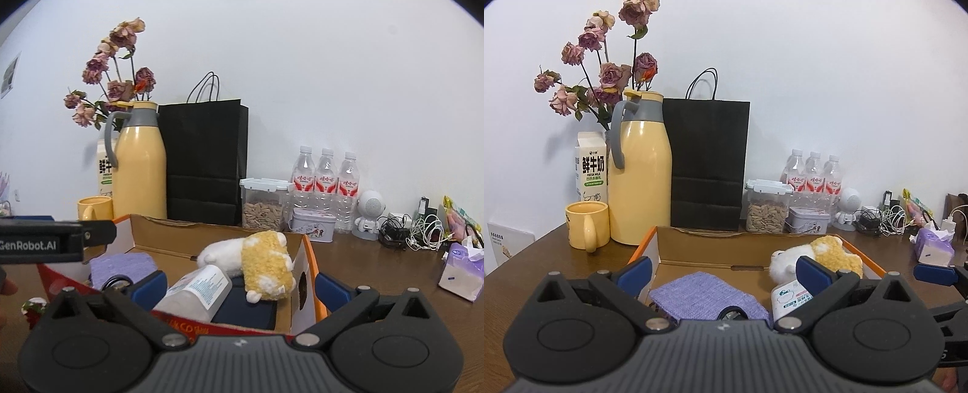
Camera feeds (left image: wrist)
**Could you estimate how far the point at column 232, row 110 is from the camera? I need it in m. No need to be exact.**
approx. 0.52 metres

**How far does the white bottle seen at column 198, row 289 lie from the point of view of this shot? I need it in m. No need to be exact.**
approx. 0.20 metres

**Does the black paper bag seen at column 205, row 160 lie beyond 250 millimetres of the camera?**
yep

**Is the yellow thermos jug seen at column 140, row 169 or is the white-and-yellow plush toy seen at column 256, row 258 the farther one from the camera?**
the yellow thermos jug

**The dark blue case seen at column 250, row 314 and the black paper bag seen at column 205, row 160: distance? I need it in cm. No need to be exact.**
approx. 43 centimetres

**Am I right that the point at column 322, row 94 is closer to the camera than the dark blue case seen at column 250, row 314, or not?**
nope

